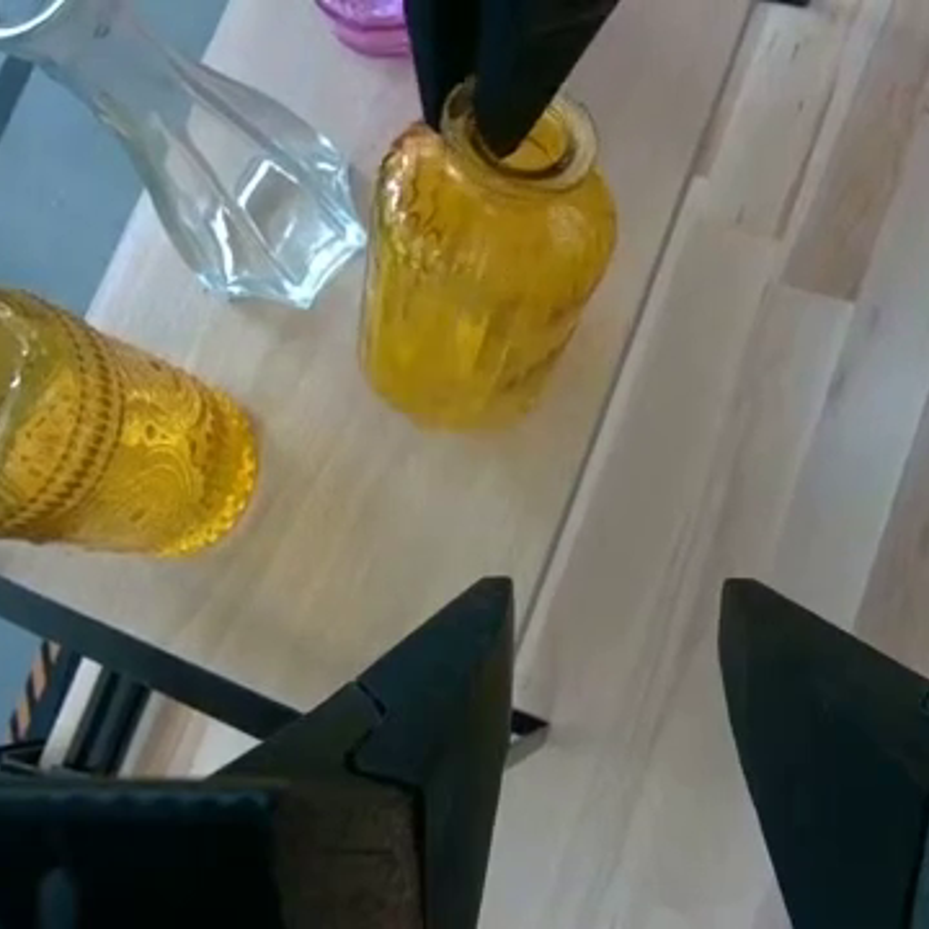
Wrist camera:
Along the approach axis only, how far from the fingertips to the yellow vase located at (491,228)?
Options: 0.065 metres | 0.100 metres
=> 0.100 metres
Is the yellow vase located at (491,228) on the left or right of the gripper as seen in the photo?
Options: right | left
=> left
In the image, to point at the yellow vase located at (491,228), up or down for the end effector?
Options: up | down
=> up
